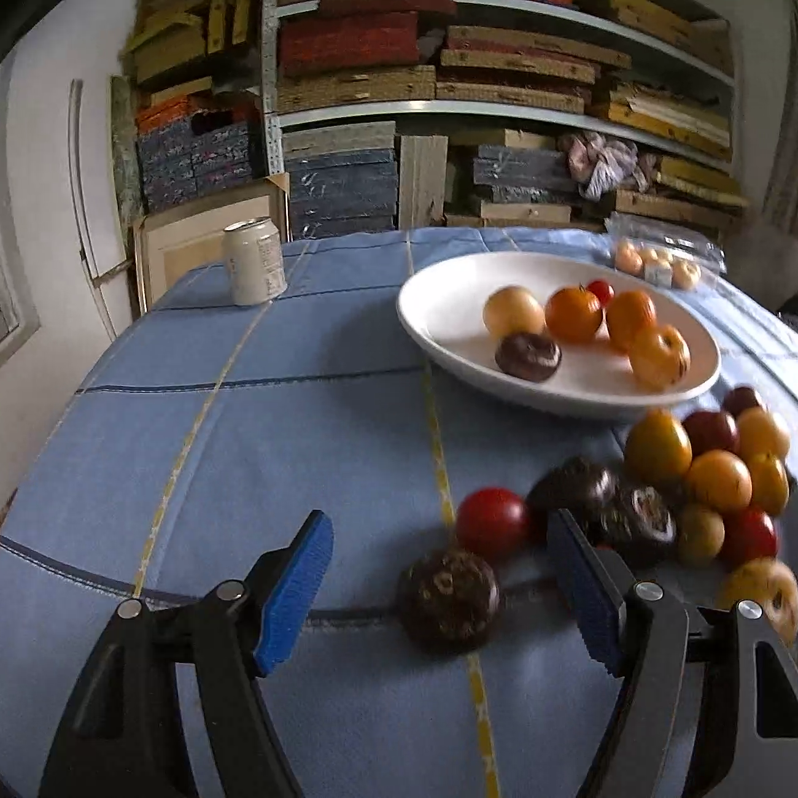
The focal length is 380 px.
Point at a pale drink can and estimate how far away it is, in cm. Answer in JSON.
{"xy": [254, 261], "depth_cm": 32.7}
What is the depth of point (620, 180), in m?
1.055
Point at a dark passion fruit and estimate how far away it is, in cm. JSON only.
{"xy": [449, 599], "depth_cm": 12.0}
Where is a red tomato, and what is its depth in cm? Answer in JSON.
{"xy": [492, 522], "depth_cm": 14.1}
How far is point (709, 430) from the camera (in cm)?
17.0
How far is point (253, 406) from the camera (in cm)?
23.1
